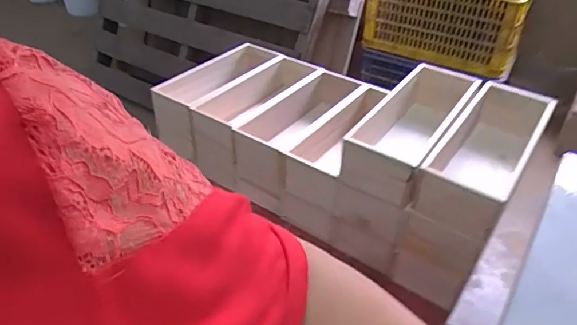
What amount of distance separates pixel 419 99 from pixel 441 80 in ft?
0.197

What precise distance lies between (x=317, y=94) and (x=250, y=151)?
329 mm

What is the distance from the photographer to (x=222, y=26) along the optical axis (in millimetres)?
1904

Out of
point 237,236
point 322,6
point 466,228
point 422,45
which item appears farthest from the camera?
point 422,45

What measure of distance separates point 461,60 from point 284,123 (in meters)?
1.063

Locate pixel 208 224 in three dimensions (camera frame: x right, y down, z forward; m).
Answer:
(-0.037, 0.028, 0.208)

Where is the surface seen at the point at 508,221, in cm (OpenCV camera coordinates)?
(70.9, 19.1, 147.0)

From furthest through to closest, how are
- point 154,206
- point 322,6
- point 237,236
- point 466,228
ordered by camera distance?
point 322,6
point 466,228
point 237,236
point 154,206

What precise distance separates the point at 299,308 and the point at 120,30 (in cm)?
224.3

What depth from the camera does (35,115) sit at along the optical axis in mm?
130

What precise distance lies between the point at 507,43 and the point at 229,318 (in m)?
1.814

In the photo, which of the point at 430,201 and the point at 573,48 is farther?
the point at 573,48

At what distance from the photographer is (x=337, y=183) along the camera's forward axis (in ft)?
2.671

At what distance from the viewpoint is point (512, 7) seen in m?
1.628

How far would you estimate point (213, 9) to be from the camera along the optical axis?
73.74 inches

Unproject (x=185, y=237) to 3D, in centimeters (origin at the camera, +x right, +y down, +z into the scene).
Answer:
(-4.3, 3.2, 19.1)

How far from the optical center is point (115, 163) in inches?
6.12

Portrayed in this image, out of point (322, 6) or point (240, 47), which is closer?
point (240, 47)

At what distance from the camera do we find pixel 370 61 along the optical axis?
1981 mm

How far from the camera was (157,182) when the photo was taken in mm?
178

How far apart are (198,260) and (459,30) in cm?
180.5

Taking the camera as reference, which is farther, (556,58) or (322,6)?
(556,58)

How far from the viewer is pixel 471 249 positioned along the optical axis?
2.302ft
